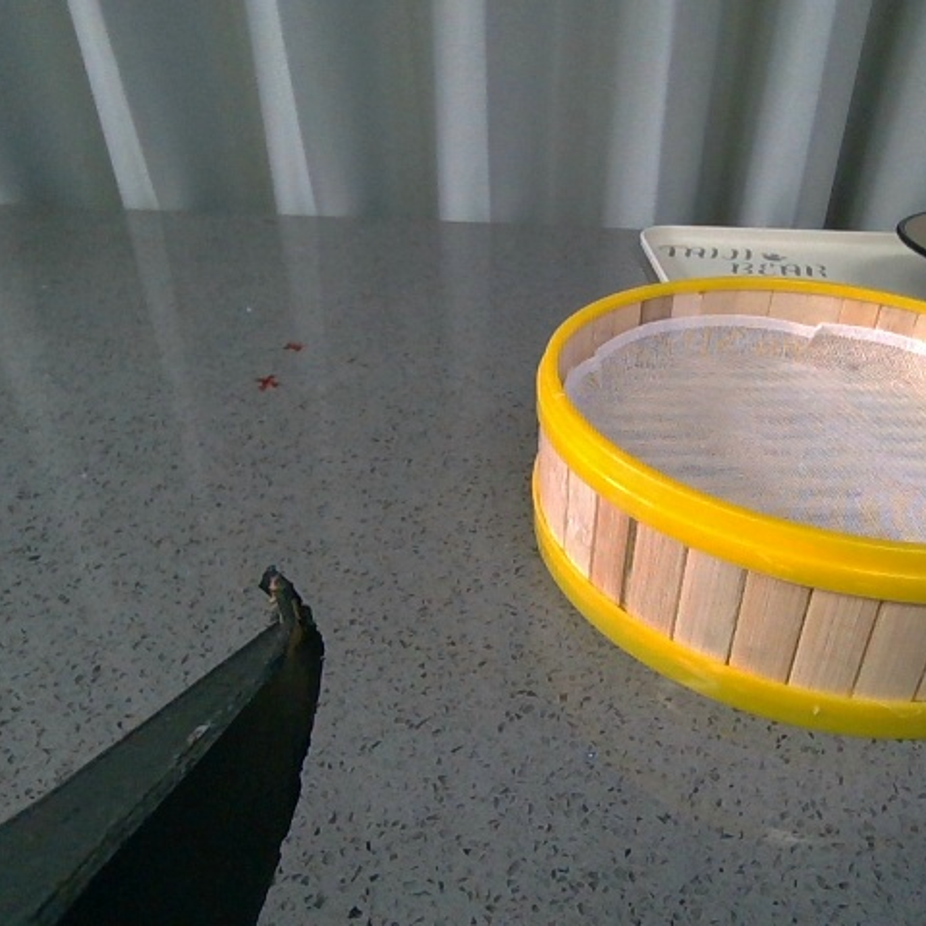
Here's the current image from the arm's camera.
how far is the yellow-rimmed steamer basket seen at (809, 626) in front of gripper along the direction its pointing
3 inches

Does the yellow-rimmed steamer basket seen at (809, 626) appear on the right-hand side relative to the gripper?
yep

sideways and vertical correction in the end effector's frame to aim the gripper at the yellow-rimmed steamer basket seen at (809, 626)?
right by 2 inches, down by 3 inches

